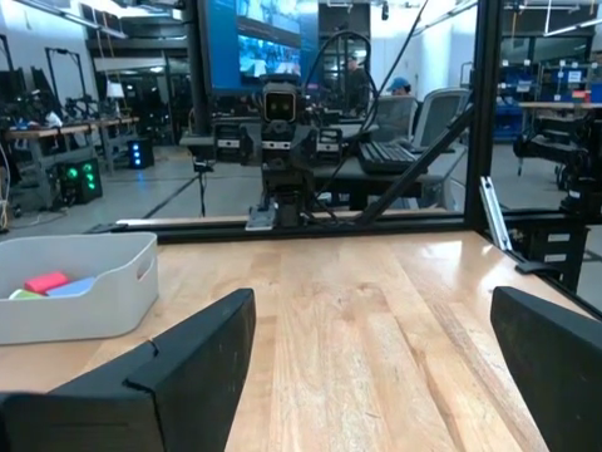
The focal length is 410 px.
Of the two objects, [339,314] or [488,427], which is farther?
[339,314]

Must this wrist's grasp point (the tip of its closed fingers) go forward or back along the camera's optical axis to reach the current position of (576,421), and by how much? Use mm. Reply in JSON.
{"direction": "back", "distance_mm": 37}

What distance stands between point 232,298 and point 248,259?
586 mm

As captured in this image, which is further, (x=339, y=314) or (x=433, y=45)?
(x=433, y=45)

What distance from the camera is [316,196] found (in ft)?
2.566

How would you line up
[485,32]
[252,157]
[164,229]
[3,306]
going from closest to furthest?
[3,306] → [252,157] → [485,32] → [164,229]

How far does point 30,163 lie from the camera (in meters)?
4.174

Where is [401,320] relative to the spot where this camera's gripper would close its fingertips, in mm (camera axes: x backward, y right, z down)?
(-361, 100, 91)

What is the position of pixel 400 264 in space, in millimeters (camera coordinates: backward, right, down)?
(-627, 157, 60)

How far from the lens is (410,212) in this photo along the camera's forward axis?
0.859m

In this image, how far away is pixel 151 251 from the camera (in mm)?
526

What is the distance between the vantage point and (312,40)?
1.643m

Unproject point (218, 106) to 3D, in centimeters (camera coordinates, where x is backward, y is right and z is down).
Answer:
(-116.7, -22.8, -33.7)

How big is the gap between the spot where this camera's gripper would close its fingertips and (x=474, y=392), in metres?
0.302

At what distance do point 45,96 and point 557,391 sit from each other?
5.378 m

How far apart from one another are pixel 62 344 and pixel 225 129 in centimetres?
33.2

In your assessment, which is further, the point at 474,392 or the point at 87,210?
the point at 87,210

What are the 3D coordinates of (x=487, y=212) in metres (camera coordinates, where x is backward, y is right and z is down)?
(-0.716, 0.341, -0.024)

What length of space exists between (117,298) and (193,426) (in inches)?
16.79

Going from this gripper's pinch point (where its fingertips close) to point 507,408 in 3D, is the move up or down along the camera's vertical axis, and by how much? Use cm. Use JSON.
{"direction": "down", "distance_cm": 13.4}

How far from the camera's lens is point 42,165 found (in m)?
4.142

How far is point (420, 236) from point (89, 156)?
4.795 m

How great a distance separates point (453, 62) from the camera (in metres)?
4.245

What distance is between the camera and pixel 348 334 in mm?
447

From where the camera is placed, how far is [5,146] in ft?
13.072

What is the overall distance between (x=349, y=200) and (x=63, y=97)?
5035 mm

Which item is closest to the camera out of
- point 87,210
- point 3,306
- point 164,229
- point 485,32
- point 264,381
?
point 264,381
